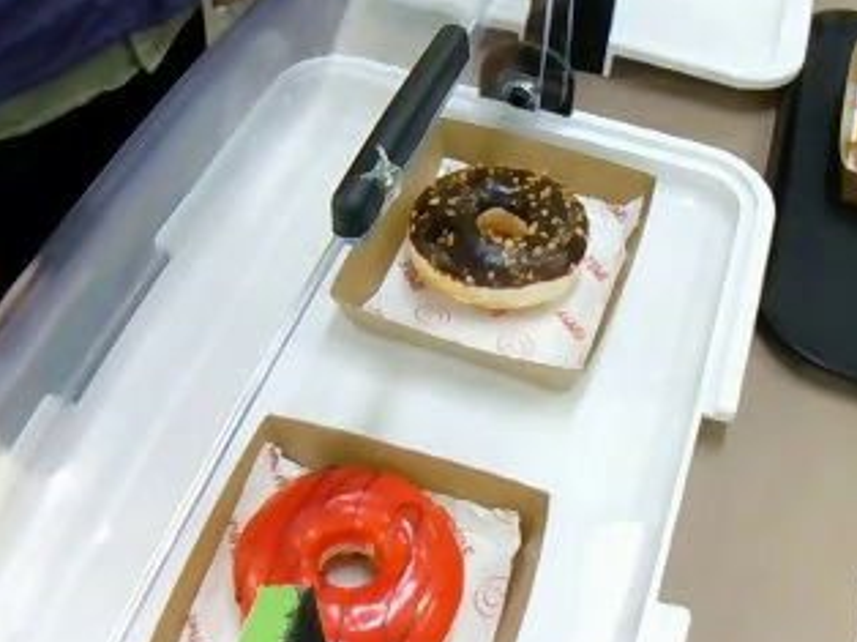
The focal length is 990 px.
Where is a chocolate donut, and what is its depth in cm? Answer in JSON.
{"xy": [498, 233], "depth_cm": 50.8}
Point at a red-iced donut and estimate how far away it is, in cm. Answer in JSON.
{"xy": [328, 514], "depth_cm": 38.7}
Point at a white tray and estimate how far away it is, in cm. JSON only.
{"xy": [607, 443], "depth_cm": 46.0}
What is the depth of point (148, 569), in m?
0.397
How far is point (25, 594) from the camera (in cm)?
38.8
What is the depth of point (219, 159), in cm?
53.6
